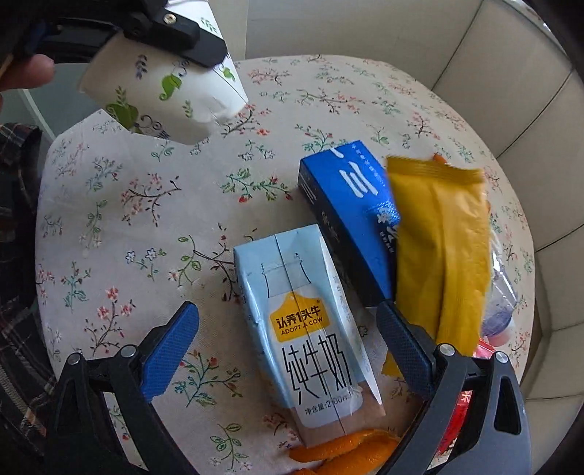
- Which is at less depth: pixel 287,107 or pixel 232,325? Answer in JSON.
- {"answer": "pixel 232,325"}
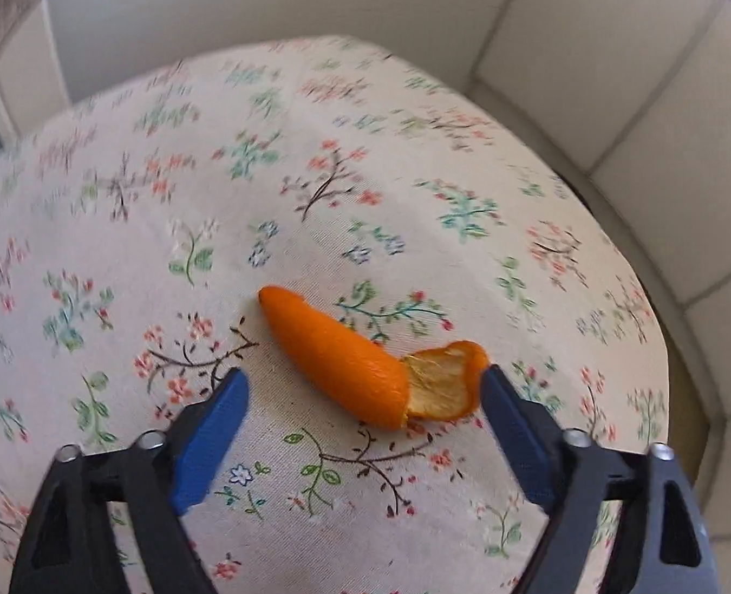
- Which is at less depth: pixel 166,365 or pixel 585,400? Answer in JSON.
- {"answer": "pixel 166,365"}
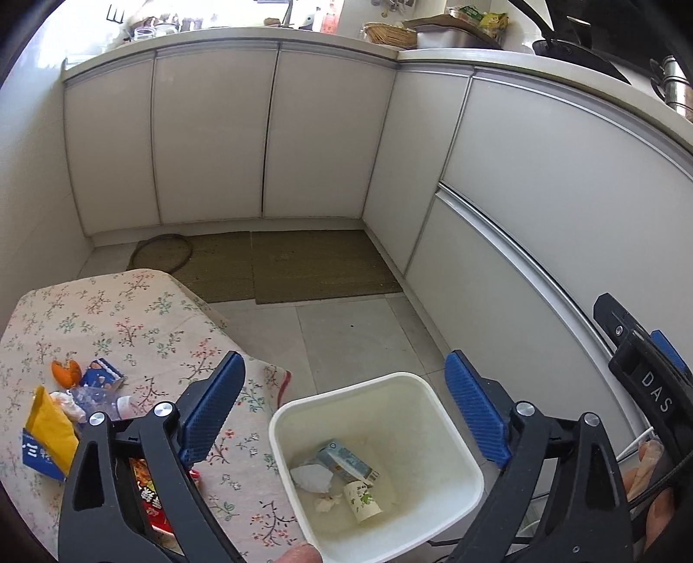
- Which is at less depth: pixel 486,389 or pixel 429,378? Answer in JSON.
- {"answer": "pixel 486,389"}
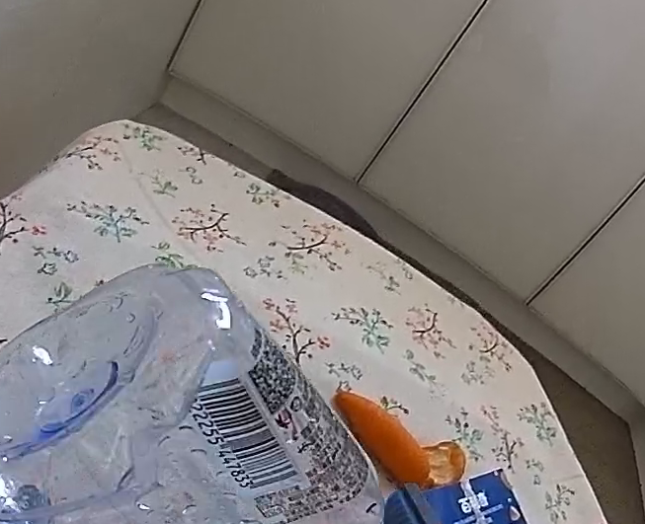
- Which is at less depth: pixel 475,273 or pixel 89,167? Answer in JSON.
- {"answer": "pixel 89,167"}
